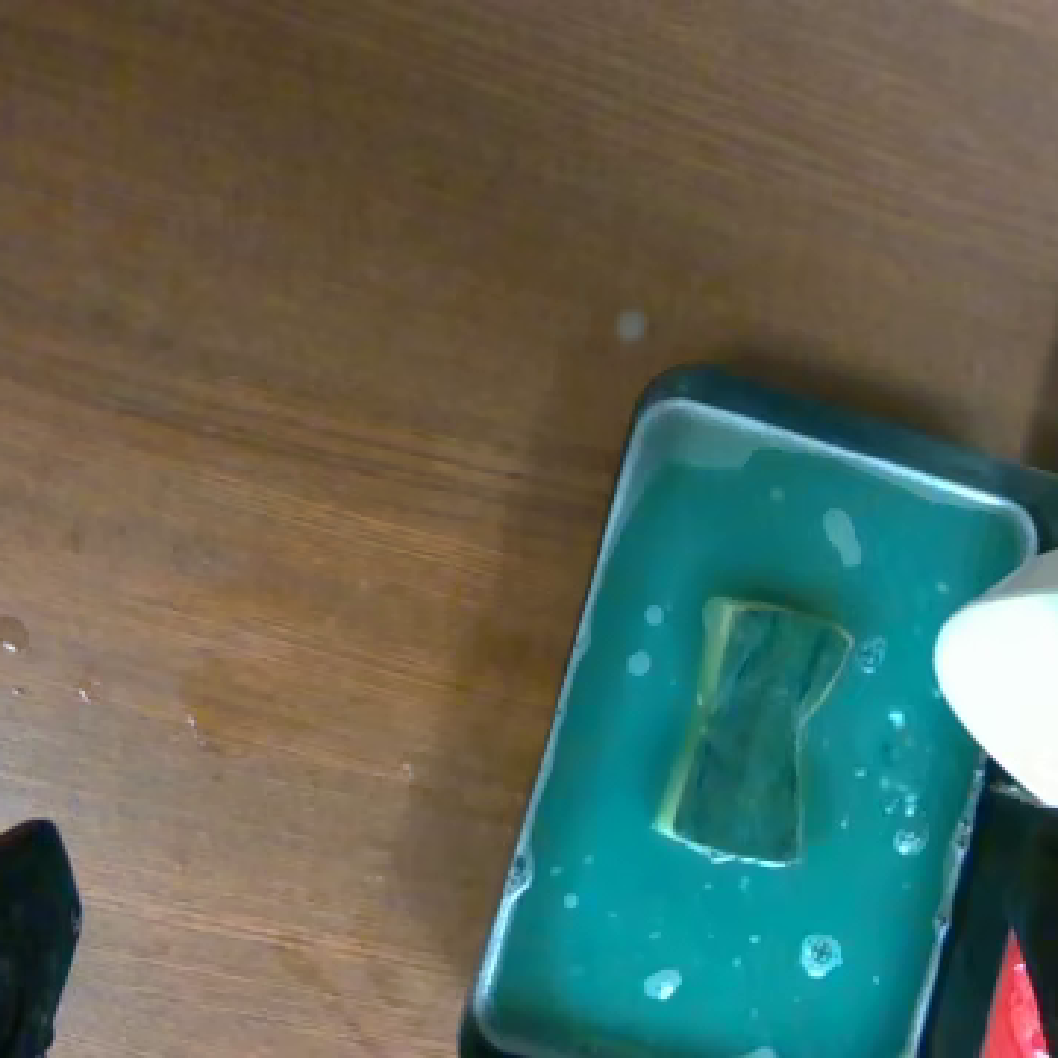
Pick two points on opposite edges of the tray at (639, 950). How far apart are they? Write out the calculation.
Actual span ≈ 18.1 cm
Opposite edges: (560, 703), (998, 826)
Span in pixels = sqrt((998 - 560)^2 + (826 - 703)^2) = 455 px
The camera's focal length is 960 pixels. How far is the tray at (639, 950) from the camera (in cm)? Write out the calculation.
Distance = focal length * actual span / span in pixels = 960 * 18.1 / 455 = 38.2 cm
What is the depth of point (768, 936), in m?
0.37
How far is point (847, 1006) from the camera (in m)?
0.37
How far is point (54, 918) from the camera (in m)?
0.09
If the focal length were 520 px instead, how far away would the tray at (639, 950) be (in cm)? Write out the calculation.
Distance = focal length * actual span / span in pixels = 520 * 18.1 / 455 = 20.7 cm
